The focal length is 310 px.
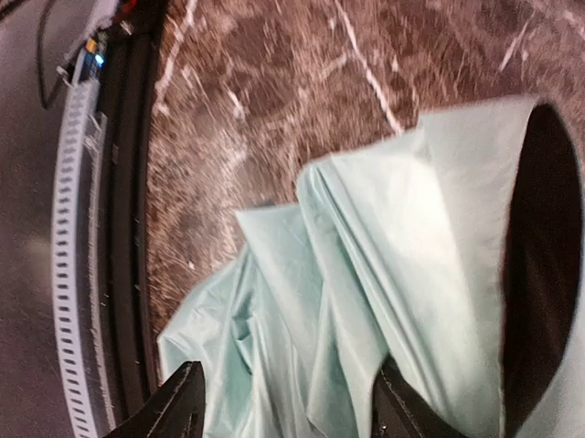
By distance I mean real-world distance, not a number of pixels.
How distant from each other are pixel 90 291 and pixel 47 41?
0.389 meters

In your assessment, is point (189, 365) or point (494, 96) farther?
point (494, 96)

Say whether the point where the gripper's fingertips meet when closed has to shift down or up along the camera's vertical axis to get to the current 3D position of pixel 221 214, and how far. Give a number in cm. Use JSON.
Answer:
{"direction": "up", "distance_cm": 5.6}

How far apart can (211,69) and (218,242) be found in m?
0.156

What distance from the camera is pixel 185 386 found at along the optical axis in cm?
7.6

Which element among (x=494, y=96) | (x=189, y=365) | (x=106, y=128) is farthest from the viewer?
(x=106, y=128)

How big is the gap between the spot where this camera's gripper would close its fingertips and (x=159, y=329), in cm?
17.4

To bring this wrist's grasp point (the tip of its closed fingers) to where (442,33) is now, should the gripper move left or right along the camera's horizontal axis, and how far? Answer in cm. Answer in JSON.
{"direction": "right", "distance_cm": 14.3}

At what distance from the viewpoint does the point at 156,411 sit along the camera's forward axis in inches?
2.46

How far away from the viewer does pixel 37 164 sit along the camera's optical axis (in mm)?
283

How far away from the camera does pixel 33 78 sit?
0.316m

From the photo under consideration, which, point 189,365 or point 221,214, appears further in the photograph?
point 221,214

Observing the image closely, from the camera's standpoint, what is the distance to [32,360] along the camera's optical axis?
24.9 cm

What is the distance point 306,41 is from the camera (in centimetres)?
24.4

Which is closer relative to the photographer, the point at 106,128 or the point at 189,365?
the point at 189,365

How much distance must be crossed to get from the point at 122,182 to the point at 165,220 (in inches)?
2.44

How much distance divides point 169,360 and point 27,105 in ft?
1.269

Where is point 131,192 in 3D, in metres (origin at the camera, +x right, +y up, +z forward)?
(-0.134, 0.023, 0.252)

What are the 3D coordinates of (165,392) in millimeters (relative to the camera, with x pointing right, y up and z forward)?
(-32, -47, 71)

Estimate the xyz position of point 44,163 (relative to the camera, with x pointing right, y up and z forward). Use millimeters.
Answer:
(-273, 64, 280)

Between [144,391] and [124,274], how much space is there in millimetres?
104

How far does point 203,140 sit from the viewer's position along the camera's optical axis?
0.246 meters

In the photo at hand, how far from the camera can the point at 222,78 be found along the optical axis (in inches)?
9.95

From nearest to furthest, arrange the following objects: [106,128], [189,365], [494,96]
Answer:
[189,365] < [494,96] < [106,128]

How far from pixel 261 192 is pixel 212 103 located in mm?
93

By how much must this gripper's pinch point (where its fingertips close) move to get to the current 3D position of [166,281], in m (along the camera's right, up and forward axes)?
(-0.094, 0.003, 0.141)

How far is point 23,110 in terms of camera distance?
0.309 metres
